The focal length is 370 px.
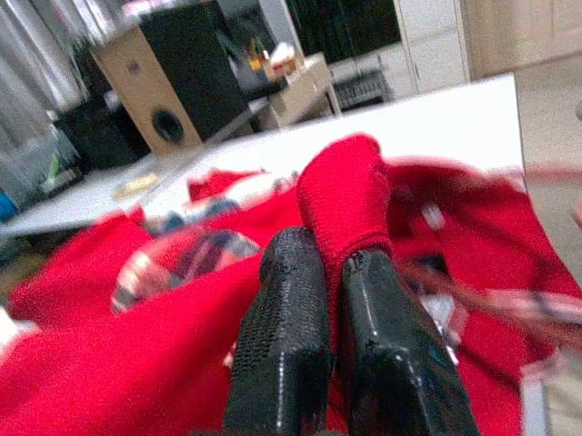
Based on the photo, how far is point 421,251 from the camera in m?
0.227

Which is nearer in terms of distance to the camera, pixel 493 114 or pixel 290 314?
pixel 290 314

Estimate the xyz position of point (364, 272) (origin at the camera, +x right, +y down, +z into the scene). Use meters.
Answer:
(0.013, 0.010, 0.068)

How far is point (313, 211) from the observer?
8.7cm

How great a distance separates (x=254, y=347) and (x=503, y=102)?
61.1 cm

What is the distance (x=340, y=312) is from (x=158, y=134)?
1.041 metres

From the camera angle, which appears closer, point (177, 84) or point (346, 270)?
point (346, 270)

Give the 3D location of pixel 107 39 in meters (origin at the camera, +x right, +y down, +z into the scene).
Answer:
(-0.453, -0.436, 0.902)

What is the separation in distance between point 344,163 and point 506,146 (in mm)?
429

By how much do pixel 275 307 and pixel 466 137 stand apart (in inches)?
19.93

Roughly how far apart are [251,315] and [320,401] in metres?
0.018

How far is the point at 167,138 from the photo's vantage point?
1.006 metres

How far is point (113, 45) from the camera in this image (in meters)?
0.906

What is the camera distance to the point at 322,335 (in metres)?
0.060

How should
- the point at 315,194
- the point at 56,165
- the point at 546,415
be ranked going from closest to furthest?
the point at 315,194 < the point at 546,415 < the point at 56,165

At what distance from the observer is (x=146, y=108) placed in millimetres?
972

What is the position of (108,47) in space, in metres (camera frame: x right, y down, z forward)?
(-0.456, -0.421, 0.913)

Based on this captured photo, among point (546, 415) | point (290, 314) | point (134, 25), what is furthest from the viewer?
point (134, 25)

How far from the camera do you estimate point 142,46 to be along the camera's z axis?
2.860ft

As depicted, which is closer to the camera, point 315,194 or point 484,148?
point 315,194

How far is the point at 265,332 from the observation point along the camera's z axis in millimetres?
61

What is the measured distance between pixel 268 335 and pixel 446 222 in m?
0.201

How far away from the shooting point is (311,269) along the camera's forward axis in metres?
0.071
